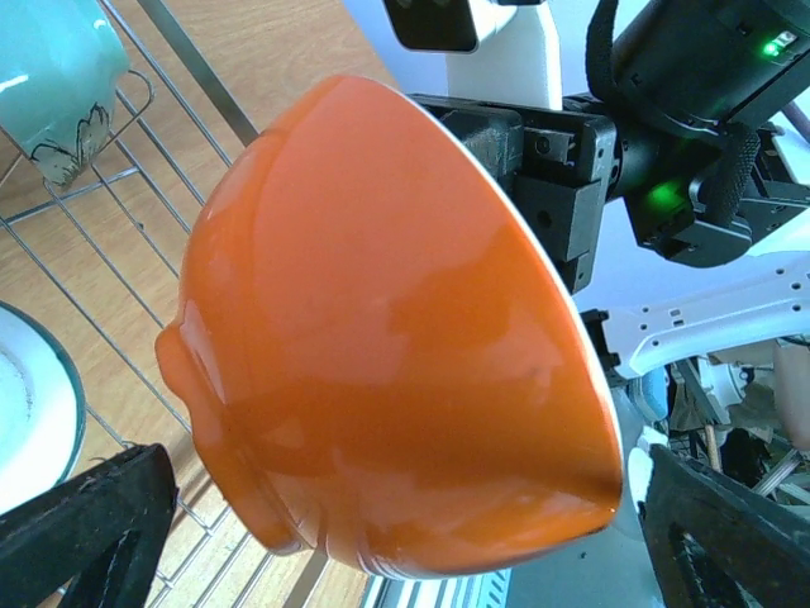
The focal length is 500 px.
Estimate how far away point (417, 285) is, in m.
0.07
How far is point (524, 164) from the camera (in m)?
0.17
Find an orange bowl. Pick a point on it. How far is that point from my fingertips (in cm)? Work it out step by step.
Where the fingertips would meet: at (404, 475), depth ≈ 9.5 cm
Orange bowl: at (375, 351), depth ≈ 7.6 cm
Ahead = object depth − fingertip depth = 7.6 − 9.5 = -1.9 cm
Right of the fingertips ≈ -0.5 cm
Down from the fingertips ≈ -2.6 cm
Straight-line distance = √(ahead² + right² + down²) = √((-1.9)² + (-0.5)² + (-2.6)²) = 3.3 cm
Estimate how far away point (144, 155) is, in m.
0.35
